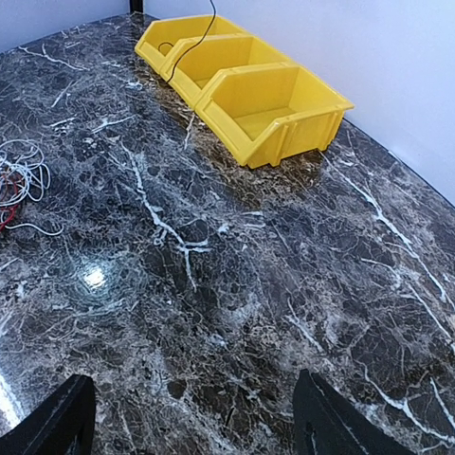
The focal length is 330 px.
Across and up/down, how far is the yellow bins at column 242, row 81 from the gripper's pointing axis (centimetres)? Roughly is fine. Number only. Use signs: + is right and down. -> [6, -9]
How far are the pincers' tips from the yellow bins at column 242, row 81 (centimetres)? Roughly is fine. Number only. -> 40
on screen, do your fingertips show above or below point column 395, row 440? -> above
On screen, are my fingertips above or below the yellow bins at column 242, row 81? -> below
